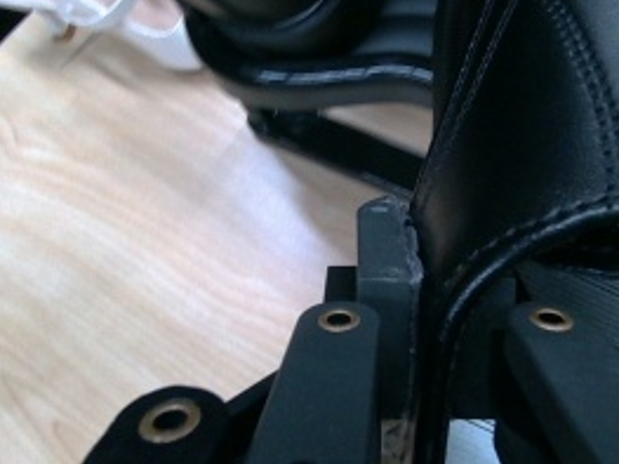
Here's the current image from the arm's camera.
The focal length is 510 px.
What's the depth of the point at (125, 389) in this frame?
It's 31.1 centimetres away.
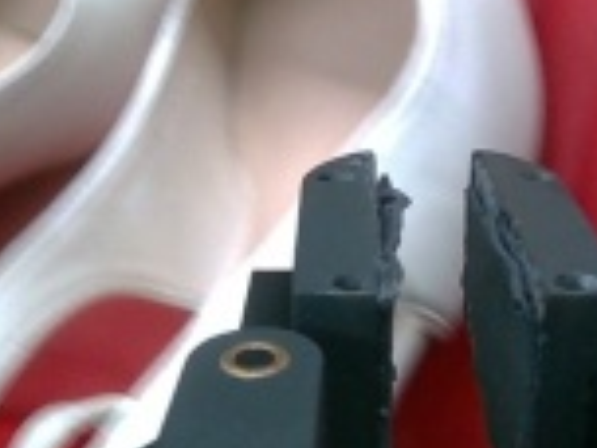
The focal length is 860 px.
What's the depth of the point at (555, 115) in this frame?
It's 17.2 centimetres away.
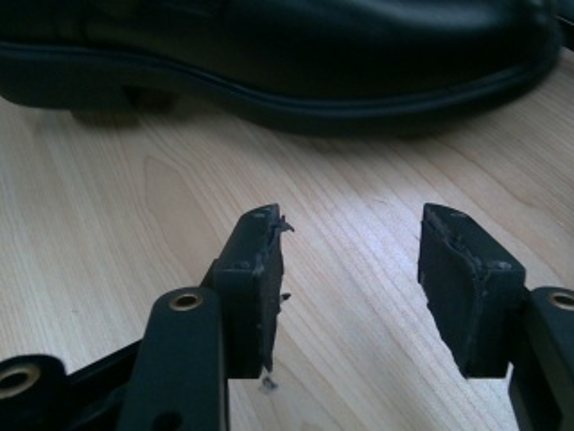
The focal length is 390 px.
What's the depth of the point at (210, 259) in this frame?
It's 18.5 centimetres away.
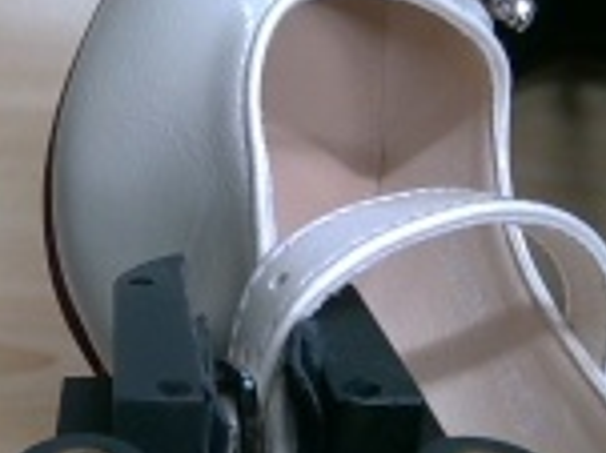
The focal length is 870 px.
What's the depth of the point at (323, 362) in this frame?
It's 8.8 centimetres away.
